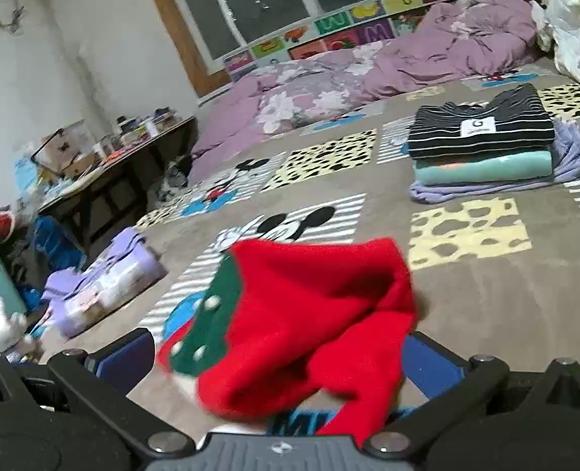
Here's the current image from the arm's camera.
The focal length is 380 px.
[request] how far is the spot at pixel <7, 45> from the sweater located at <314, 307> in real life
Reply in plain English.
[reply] Looks like 7.8ft.
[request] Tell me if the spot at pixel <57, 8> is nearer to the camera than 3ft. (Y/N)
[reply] N.
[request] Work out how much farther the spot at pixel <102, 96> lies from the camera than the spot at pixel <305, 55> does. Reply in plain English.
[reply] The spot at pixel <102, 96> is farther by 1.4ft.
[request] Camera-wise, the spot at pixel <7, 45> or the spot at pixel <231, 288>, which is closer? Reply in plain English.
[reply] It's the spot at pixel <231, 288>.
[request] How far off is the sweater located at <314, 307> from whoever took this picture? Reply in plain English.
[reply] Roughly 1.1ft from the viewpoint.
